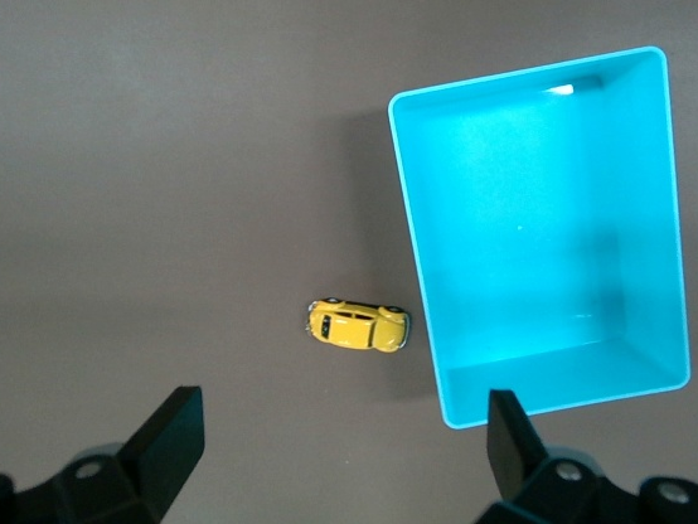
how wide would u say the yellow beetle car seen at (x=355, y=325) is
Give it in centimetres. Approx. 4.7 centimetres.
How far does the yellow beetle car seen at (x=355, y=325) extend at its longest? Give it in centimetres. Approx. 11.1 centimetres.
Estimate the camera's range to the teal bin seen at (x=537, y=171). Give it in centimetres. Approx. 51.6 centimetres.
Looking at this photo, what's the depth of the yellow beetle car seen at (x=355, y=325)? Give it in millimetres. Approx. 518 millimetres.
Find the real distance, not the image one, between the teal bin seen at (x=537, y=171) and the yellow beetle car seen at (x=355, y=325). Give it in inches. Approx. 9.9 inches.
